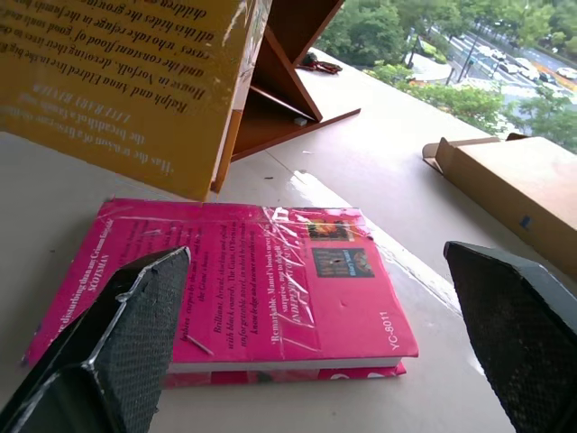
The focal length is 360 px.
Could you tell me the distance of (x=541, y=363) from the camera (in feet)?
0.21

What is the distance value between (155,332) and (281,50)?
1.237 feet

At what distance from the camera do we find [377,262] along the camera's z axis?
278mm

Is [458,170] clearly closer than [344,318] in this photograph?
No

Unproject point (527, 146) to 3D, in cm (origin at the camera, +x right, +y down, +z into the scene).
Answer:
(31.0, -8.9, 45.0)

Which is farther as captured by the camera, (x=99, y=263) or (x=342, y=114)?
(x=342, y=114)

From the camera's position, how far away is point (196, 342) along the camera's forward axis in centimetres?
20.7

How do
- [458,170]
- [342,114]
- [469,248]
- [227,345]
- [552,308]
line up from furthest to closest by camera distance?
[342,114] > [458,170] > [227,345] > [469,248] > [552,308]

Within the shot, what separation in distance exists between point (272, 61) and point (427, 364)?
0.35 meters

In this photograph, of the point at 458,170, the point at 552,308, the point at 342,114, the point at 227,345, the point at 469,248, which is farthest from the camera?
the point at 342,114

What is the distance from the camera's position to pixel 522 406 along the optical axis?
0.07m

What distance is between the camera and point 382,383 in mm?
227

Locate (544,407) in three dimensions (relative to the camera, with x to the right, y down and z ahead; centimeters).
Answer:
(4.5, 3.3, 6.2)

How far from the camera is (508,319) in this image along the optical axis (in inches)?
2.84

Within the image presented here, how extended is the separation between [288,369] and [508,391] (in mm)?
161

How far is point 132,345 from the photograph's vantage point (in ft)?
0.22

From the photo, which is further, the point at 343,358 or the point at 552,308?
the point at 343,358

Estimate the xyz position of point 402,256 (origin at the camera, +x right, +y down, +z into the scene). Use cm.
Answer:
(10.7, 3.6, 32.4)

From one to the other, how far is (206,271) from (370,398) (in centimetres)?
13.4

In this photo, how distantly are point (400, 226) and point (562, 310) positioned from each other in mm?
308

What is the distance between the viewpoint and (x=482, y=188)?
0.40 meters

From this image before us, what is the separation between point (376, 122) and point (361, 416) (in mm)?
463

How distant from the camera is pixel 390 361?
0.22 meters
